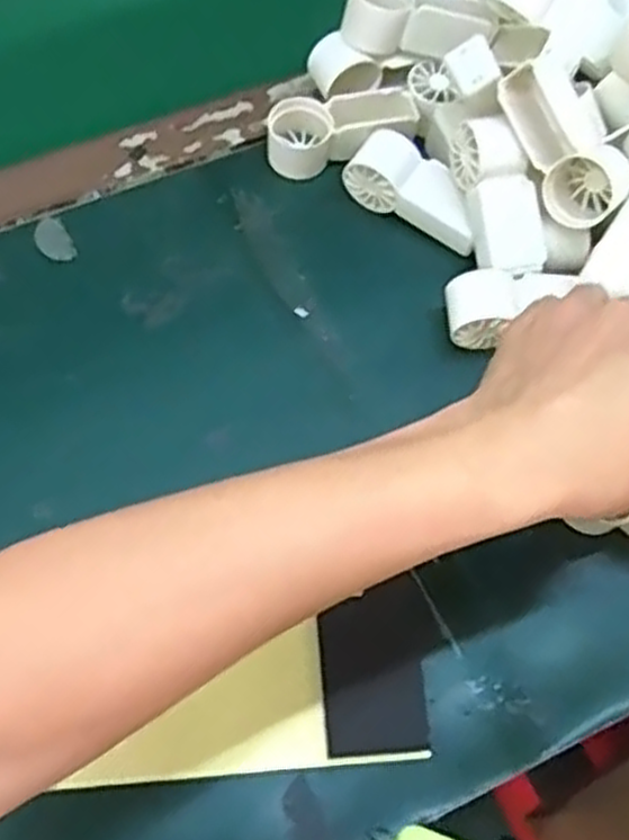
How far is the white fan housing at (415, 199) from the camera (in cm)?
53.3
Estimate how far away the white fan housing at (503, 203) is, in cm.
50.2
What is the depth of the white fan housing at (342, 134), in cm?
54.7
